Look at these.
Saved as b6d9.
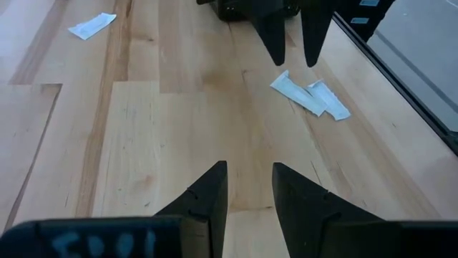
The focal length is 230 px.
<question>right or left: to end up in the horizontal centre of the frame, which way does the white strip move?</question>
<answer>right</answer>
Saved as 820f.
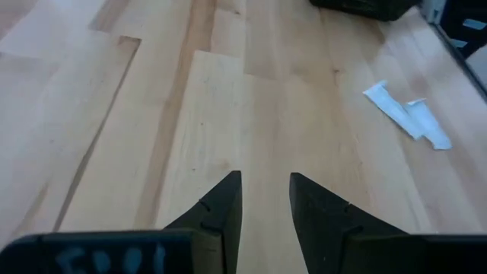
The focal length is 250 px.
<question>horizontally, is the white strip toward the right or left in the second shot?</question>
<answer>right</answer>
